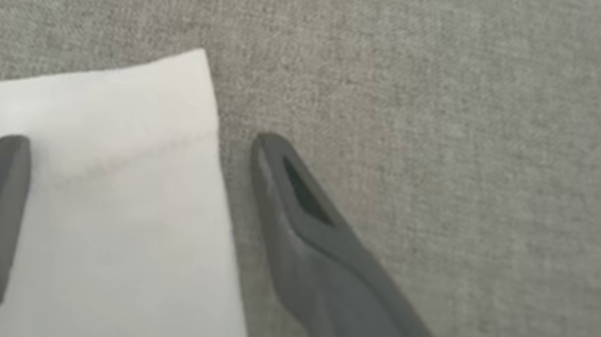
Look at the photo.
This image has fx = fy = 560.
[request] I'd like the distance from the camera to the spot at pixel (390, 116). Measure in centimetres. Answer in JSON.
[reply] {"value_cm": 12.4}
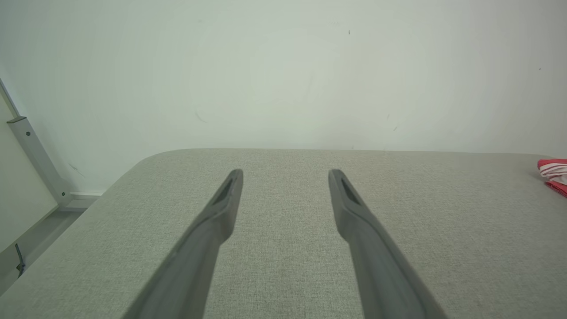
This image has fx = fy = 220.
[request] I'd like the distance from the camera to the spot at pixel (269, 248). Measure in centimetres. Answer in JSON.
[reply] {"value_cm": 24.4}
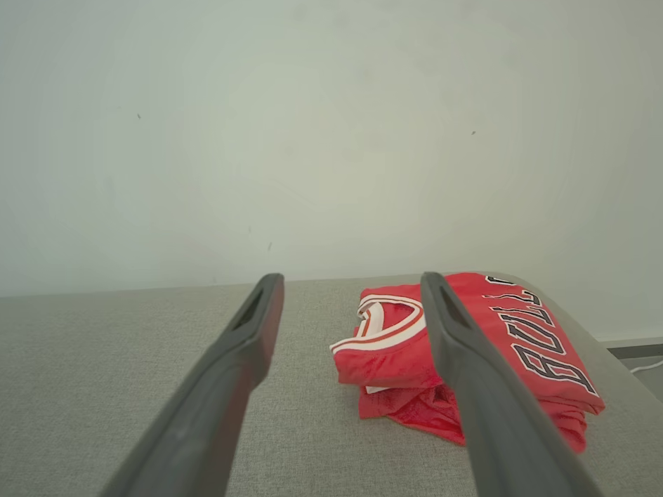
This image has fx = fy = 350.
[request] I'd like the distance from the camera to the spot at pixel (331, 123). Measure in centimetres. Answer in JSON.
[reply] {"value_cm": 57.1}
